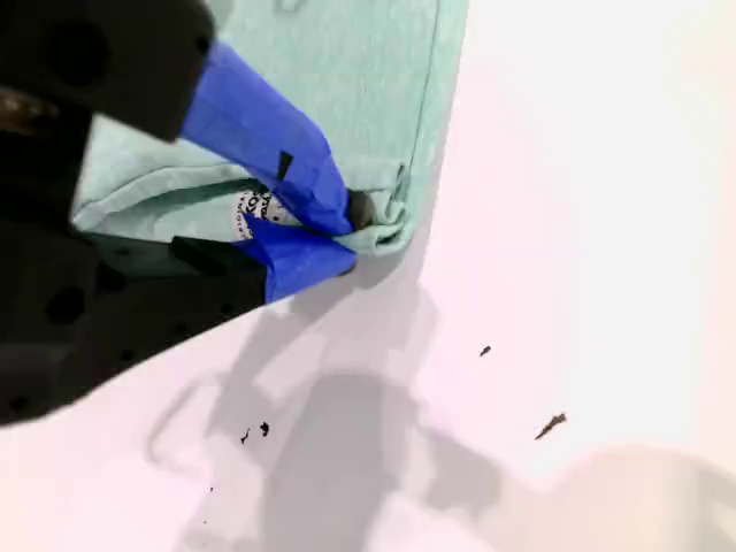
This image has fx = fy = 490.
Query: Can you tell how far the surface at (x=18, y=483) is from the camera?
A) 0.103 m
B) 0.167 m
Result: B
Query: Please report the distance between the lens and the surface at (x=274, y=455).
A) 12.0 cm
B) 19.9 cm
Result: A
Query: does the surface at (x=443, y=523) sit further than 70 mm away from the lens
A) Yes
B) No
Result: A
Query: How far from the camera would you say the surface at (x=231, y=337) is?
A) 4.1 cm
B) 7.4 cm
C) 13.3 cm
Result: C
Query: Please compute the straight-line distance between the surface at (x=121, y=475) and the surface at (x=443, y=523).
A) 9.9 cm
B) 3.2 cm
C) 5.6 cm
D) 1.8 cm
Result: A
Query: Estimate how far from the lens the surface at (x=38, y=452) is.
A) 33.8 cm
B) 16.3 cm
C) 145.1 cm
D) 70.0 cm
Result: B
